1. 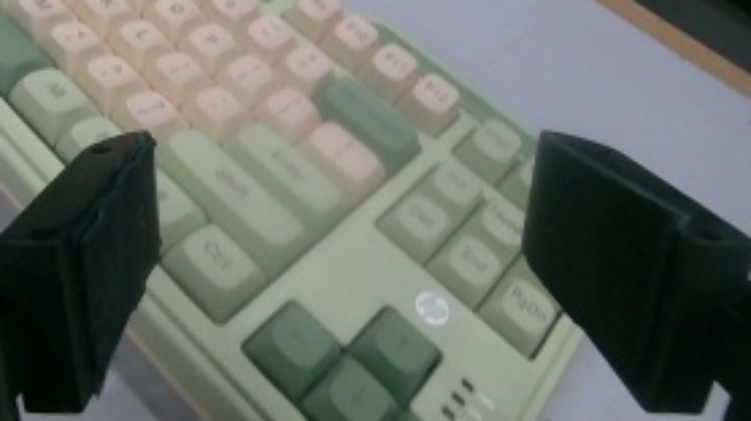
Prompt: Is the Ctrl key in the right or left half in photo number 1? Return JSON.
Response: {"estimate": "left"}

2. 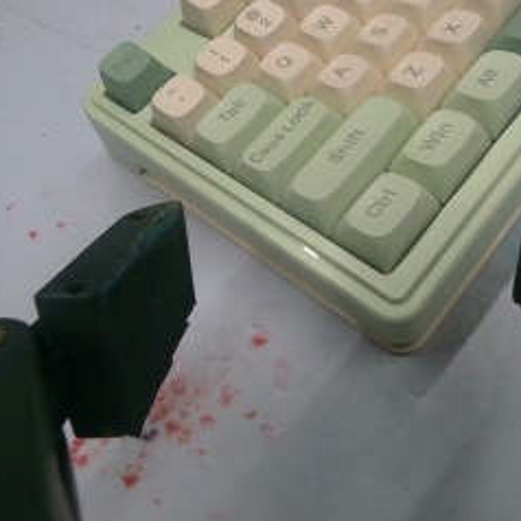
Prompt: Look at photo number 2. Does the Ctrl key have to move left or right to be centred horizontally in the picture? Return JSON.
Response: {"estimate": "left"}

